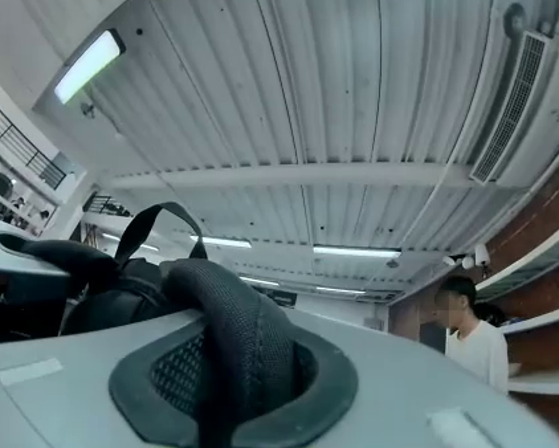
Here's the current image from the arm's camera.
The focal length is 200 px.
more distant: pixel 54,158 or pixel 290,122: Pixel 54,158.
pixel 182,90 or pixel 274,33 in front: Pixel 274,33.
camera-to-pixel 270,215 distance: 314 cm.
pixel 196,183/pixel 57,276 closer to camera: Pixel 57,276.
estimated 3D distance, pixel 57,276 to pixel 290,122: 184 cm.
direct distance pixel 182,90–pixel 274,33: 97 cm.
